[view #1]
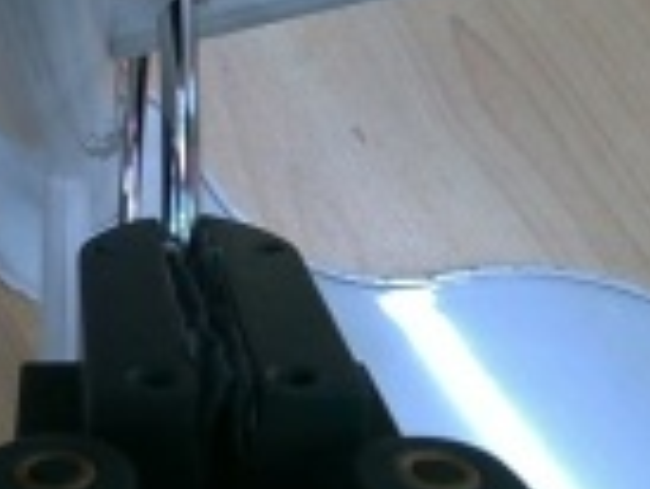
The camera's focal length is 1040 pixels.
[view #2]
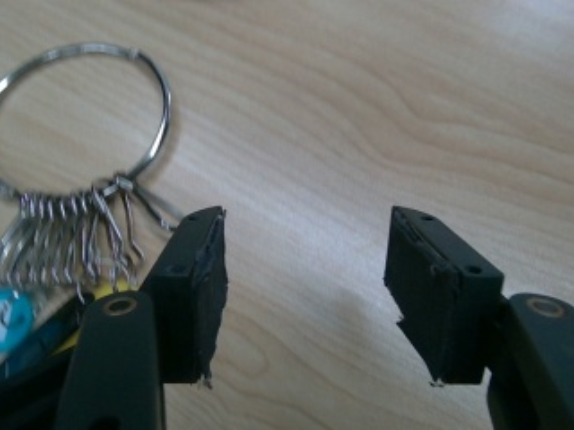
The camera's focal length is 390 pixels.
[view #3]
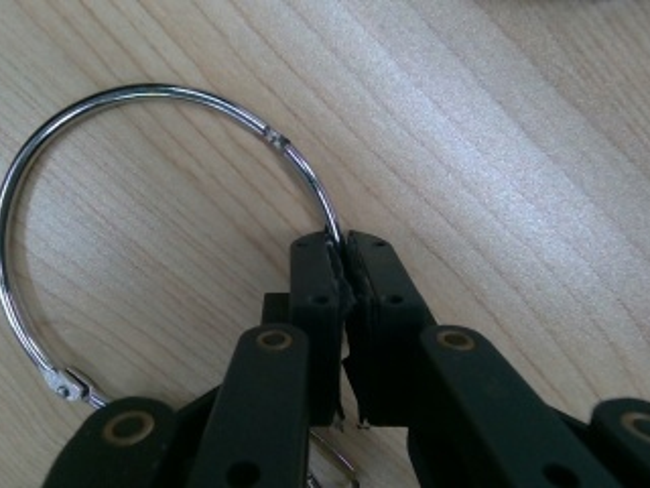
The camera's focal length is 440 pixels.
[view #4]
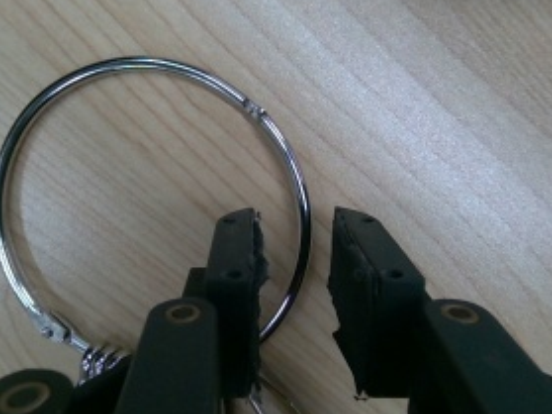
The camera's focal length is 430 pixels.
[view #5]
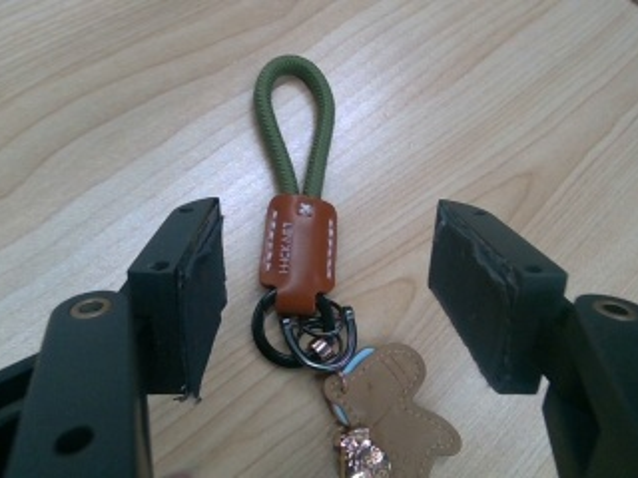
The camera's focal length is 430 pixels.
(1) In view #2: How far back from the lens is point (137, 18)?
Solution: Its depth is about 19.5 centimetres.
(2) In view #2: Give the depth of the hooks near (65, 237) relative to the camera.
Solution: The hooks near (65, 237) sits about 14.5 centimetres away.
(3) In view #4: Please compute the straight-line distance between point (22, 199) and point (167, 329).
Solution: My estimate is 8.1 centimetres.
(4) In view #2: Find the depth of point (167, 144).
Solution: It's roughly 16.7 centimetres from the lens.
